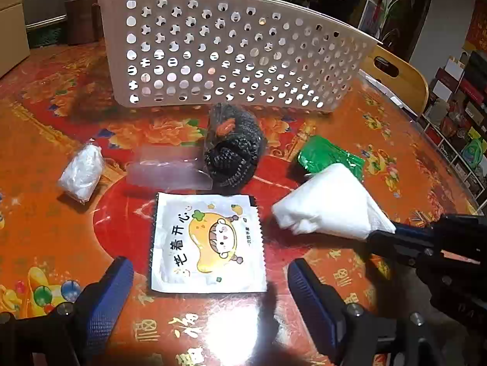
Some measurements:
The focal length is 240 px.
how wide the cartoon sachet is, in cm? It measures about 6.5 cm.
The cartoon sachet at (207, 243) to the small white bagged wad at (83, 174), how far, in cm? 9.1 cm
